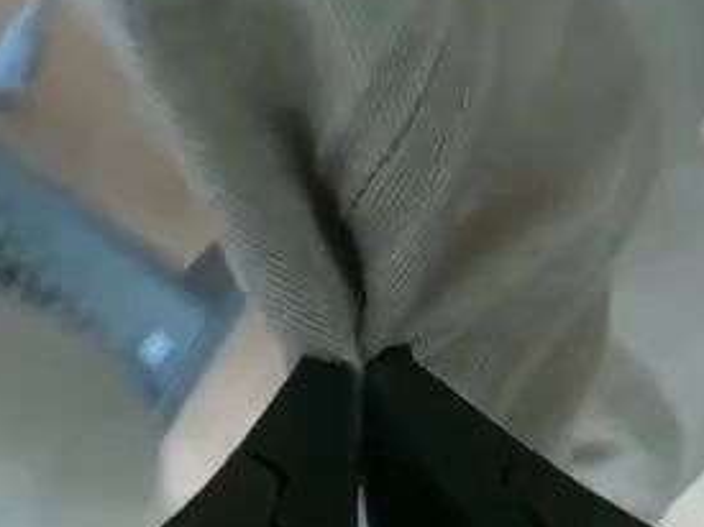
The range from the camera to pixel (32, 211) is 10.7 inches.
In the real scene, pixel (26, 70) and pixel (14, 303) are separated by 6.6 inches, point to point.
In this image, the depth of pixel (689, 507) is roughly 16.8 inches.
The camera is separated from pixel (172, 495) by 19.1 inches.
Judging by eye, pixel (14, 303) is 11.2 inches from the camera.
The camera is separated from pixel (564, 374) by 7.2 inches.
